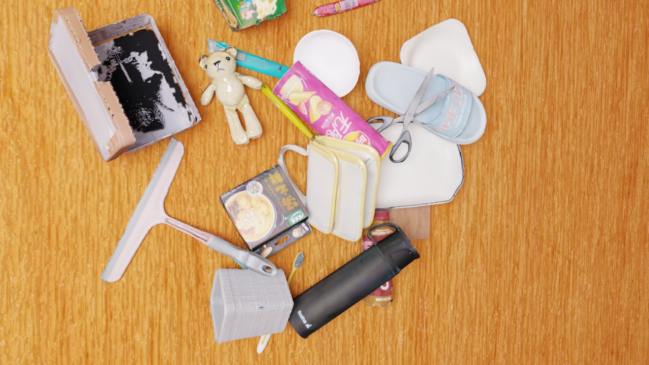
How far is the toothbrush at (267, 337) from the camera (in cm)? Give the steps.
Edges: (302, 252), (258, 353)
Actual size across the view ~ 19.4 cm
Size in pixels = sqrt((302 - 258)**2 + (353 - 252)**2) = 110 px
Focal length ~ 470 px
Distance = focal length * actual size / size in pixels = 470 * 19.4 / 110 = 82.9 cm
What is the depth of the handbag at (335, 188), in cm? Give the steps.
Edges: (328, 136), (328, 234)
Actual size across the view ~ 16.4 cm
Size in pixels = 234 - 136 = 98 px
Distance = focal length * actual size / size in pixels = 470 * 16.4 / 98 = 78.7 cm
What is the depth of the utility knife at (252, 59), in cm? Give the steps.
Edges: (207, 44), (284, 74)
Actual size across the view ~ 13.9 cm
Size in pixels = sqrt((284 - 207)**2 + (74 - 44)**2) = 83 px
Distance = focal length * actual size / size in pixels = 470 * 13.9 / 83 = 78.7 cm
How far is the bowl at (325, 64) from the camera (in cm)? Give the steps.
Edges: (299, 39), (356, 84)
Actual size across the view ~ 12.3 cm
Size in pixels = sqrt((356 - 299)**2 + (84 - 39)**2) = 73 px
Distance = focal length * actual size / size in pixels = 470 * 12.3 / 73 = 79.2 cm
